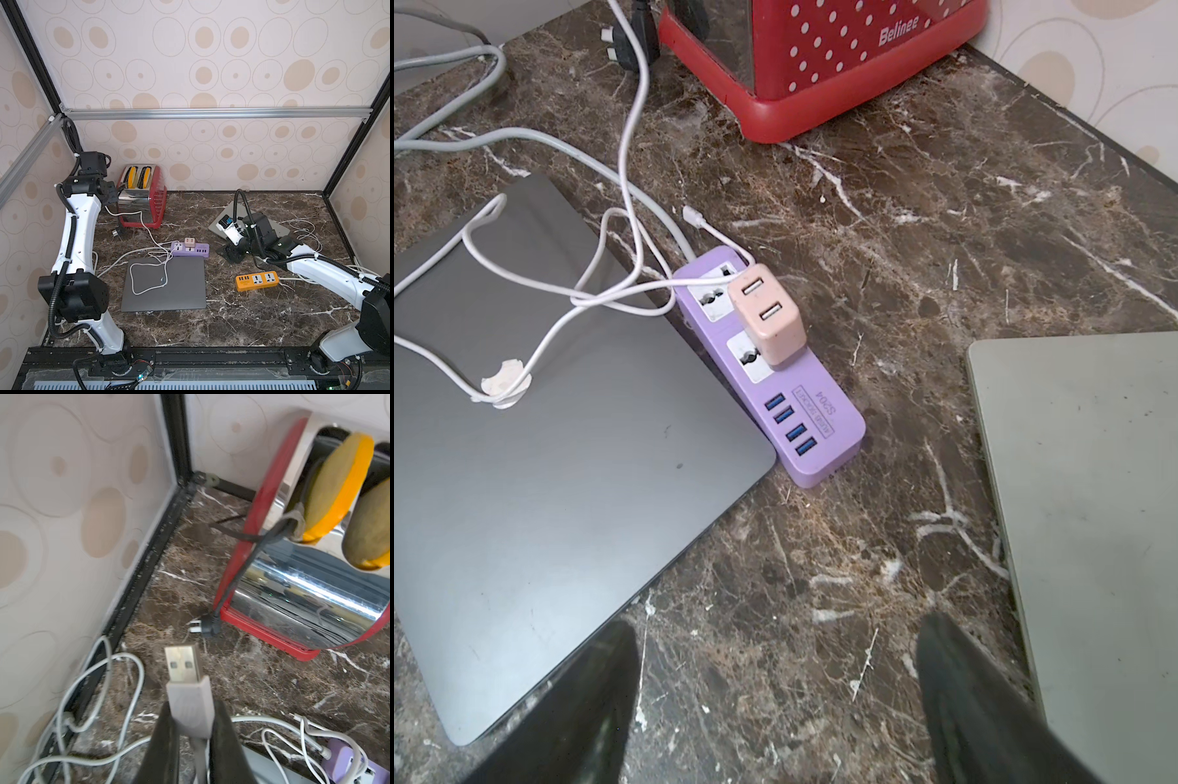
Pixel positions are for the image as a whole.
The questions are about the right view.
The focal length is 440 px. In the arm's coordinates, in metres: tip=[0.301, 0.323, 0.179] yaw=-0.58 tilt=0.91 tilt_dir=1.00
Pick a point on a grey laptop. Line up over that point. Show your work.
Grey laptop: pixel (504, 489)
Going straight down, the gripper lands at: (779, 624)
Offset right in the image ≈ -0.165 m
Offset up in the image ≈ 0.065 m
Image right, in the arm's axes = (cos(yaw), sin(yaw)) = (cos(-0.58), sin(-0.58)) = (0.836, -0.548)
Image up, in the arm's axes = (-sin(yaw), cos(yaw)) = (0.548, 0.836)
Move = offset right · image right + offset up · image up = -0.165 · (0.836, -0.548) + 0.065 · (0.548, 0.836) = (-0.102, 0.145) m
Goal = tip + move = (0.301, 0.323) + (-0.102, 0.145) = (0.199, 0.468) m
Distance to move = √((-0.102)² + 0.145²) = 0.177 m
Lined up to begin with (within 0.02 m)? 0.177 ≥ 0.02, so no
